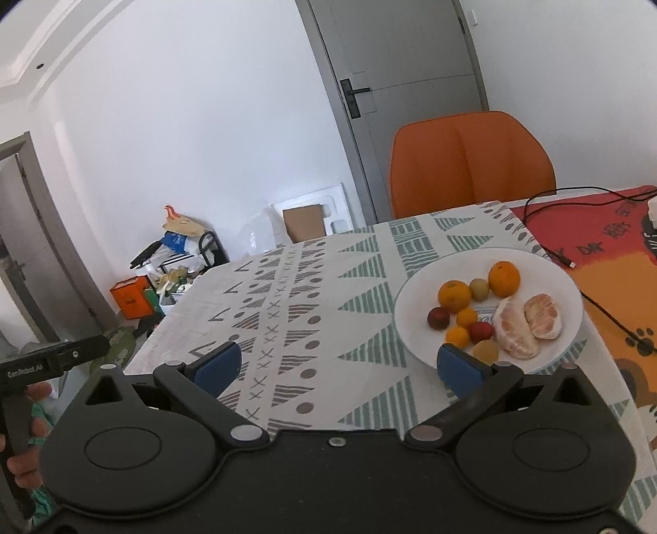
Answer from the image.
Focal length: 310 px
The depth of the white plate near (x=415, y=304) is 0.34 m.
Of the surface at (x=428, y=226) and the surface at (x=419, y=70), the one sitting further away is the surface at (x=419, y=70).
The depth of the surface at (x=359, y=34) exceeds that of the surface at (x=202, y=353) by 0.89 m.
